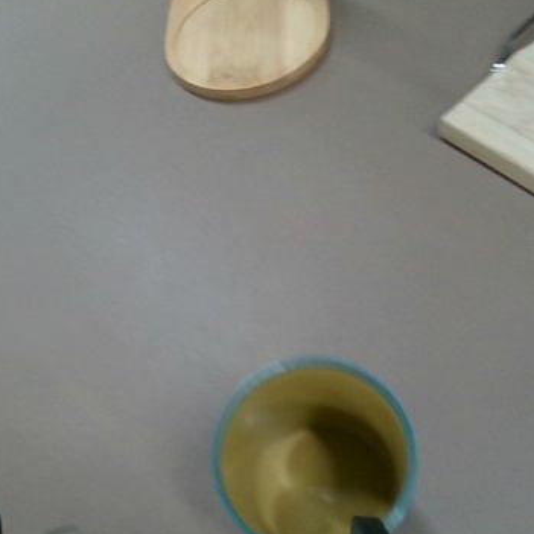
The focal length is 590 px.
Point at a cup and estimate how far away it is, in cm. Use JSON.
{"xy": [315, 454], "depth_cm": 33.0}
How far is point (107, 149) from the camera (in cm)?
47.4
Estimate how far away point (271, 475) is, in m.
0.33
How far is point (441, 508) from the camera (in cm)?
30.7
